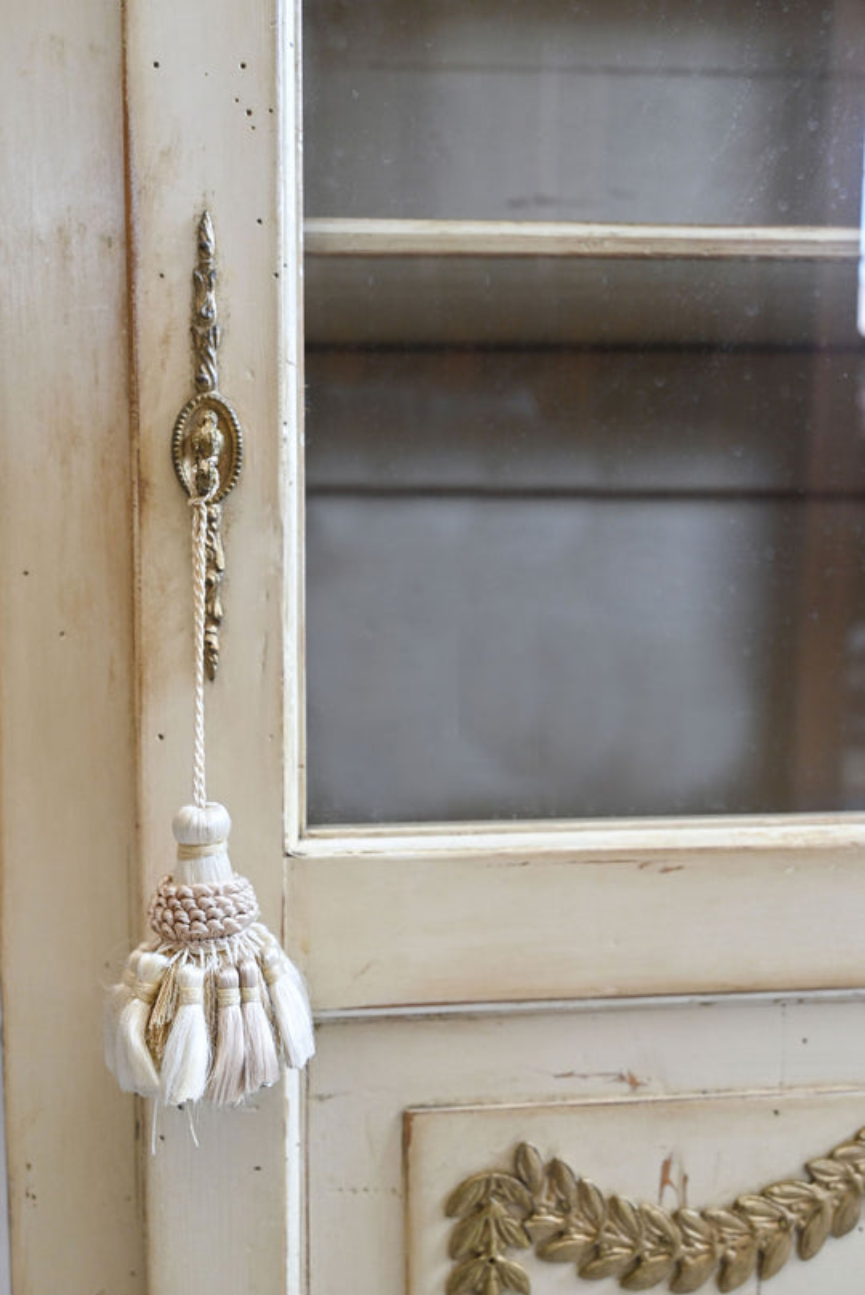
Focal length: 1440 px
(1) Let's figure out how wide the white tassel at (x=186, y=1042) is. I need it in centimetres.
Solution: 1.2 centimetres.
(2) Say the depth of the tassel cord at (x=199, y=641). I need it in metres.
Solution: 0.448 metres.
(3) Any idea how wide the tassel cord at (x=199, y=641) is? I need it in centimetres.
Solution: 0.3 centimetres.
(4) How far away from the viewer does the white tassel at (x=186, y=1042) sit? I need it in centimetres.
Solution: 41.7 centimetres.
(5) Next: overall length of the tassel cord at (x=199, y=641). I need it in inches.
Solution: 3.7 inches.
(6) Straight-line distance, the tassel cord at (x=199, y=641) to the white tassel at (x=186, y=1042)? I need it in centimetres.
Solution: 12.1 centimetres.
